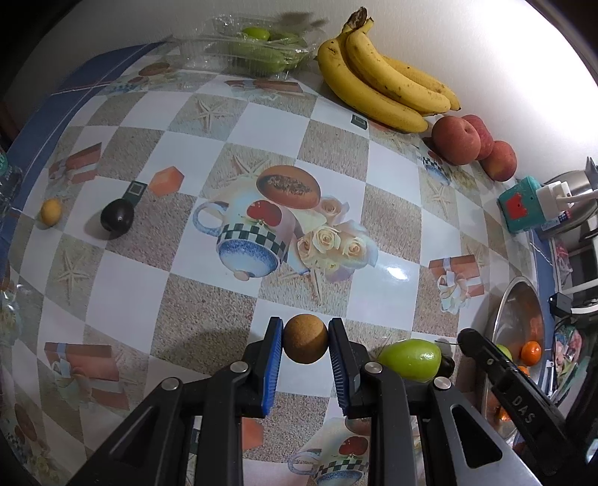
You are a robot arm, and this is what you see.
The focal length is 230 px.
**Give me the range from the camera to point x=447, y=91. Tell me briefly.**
From the lens, point x=447, y=91 is about 208 mm away.

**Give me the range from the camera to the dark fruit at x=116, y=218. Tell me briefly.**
From the lens, the dark fruit at x=116, y=218 is about 122 mm away.

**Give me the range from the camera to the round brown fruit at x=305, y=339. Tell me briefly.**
From the lens, the round brown fruit at x=305, y=339 is about 108 mm away.

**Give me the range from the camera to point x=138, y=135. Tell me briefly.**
From the lens, point x=138, y=135 is about 156 mm away.

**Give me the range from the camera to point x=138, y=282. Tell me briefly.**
From the lens, point x=138, y=282 is about 134 mm away.

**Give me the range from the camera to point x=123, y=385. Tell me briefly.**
From the lens, point x=123, y=385 is about 111 mm away.

